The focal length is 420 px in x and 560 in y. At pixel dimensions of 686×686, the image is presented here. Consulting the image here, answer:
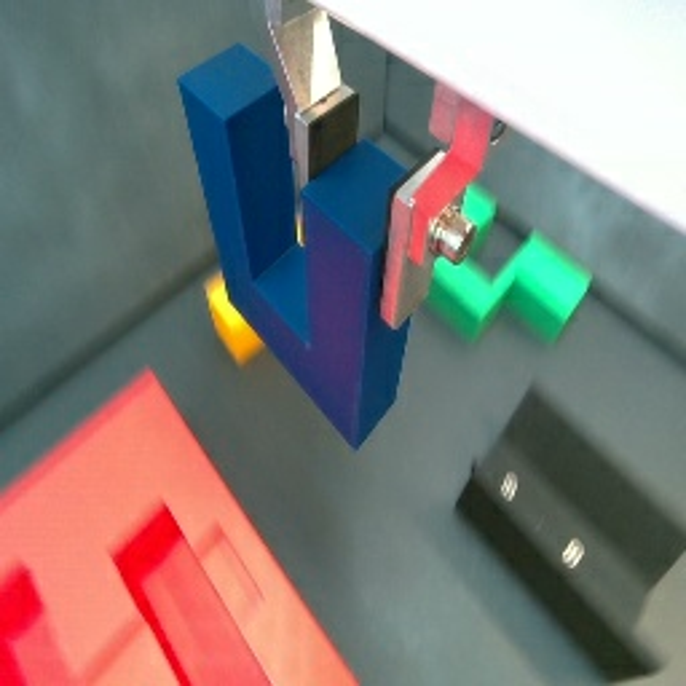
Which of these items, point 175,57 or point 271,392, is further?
point 175,57

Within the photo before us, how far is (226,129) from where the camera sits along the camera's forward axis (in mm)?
160

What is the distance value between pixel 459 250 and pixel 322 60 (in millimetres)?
66

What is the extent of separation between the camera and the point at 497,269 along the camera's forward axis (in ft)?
1.37

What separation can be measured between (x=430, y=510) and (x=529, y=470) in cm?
8.0

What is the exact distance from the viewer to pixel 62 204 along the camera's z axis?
331 millimetres

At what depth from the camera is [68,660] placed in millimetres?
207

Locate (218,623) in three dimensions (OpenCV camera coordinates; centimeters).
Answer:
(-7.2, 12.8, 25.7)

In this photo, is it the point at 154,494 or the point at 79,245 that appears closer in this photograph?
the point at 154,494

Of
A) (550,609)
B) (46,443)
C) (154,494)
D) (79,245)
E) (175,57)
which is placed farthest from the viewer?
(175,57)

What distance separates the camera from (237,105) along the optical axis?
162 millimetres

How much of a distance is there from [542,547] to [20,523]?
0.30m

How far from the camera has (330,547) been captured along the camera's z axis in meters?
0.29

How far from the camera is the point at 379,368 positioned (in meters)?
0.18

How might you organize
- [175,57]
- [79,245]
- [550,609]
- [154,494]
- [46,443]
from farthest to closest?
1. [175,57]
2. [79,245]
3. [46,443]
4. [550,609]
5. [154,494]

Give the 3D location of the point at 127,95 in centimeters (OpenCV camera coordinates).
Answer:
(-17.5, -15.9, 35.1)

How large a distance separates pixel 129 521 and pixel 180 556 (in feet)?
0.16

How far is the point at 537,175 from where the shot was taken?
429 mm

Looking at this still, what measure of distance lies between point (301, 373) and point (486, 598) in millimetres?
177

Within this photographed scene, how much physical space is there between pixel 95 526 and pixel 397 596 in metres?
0.19

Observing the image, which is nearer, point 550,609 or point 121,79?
point 550,609

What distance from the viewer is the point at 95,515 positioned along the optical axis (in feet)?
0.78

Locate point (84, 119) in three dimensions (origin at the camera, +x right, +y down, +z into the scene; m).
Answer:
(-0.203, -0.138, 0.336)
